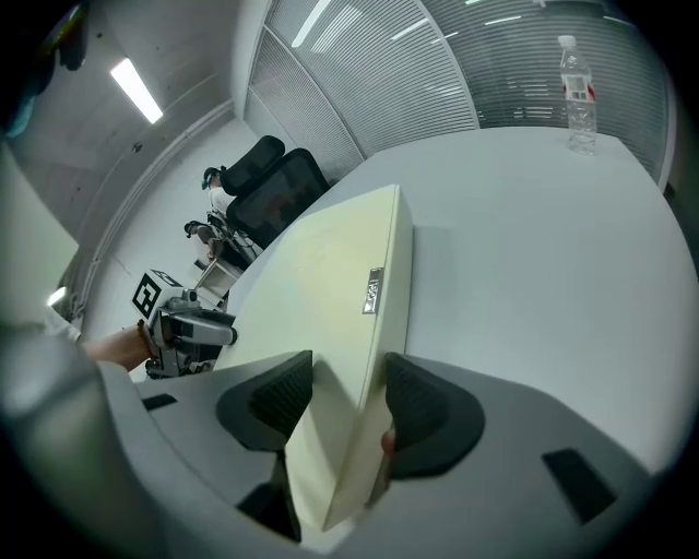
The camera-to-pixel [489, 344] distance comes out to 10cm.
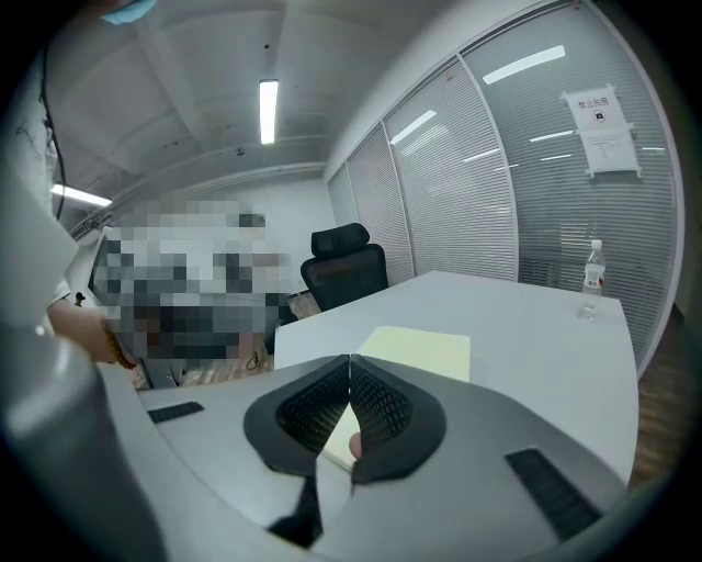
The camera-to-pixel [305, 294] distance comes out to 377cm.
